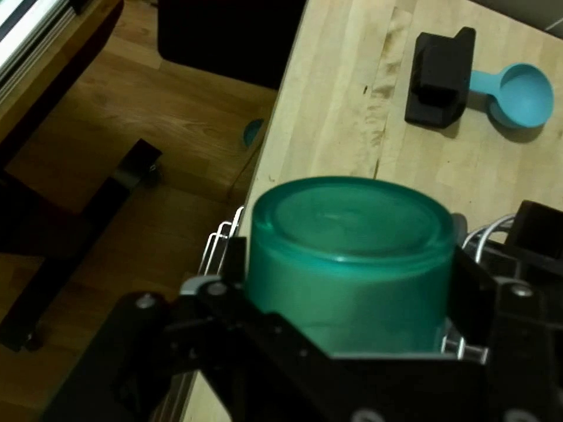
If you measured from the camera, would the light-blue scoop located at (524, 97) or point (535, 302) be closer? Point (535, 302)
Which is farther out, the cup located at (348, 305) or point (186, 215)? Point (186, 215)
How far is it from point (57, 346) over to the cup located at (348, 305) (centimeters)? About 127.2 cm
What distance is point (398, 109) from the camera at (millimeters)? About 467 mm
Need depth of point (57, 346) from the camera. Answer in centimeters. About 117.0 cm
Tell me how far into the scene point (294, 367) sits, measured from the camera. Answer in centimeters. About 8.4 cm
